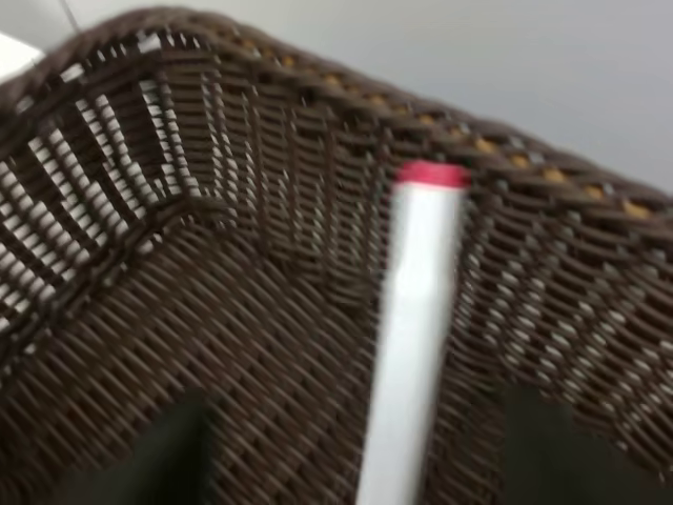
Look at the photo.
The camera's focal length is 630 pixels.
Query: Say the depth of the point at x=122, y=392. (Unit: inches)
Result: 12.9 inches
Query: What's the depth to the point at x=614, y=52? (Unit: inches)
Result: 9.9 inches
Query: What's the camera depth reading for the point at x=572, y=19? (Unit: inches)
Result: 10.0 inches
